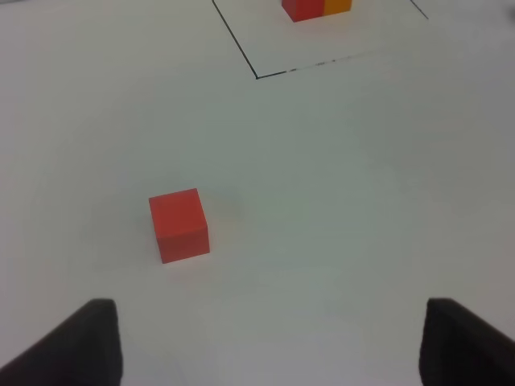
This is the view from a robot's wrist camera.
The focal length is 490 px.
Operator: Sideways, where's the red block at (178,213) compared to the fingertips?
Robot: Left: 68 millimetres
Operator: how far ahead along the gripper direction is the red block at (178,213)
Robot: Approx. 248 millimetres
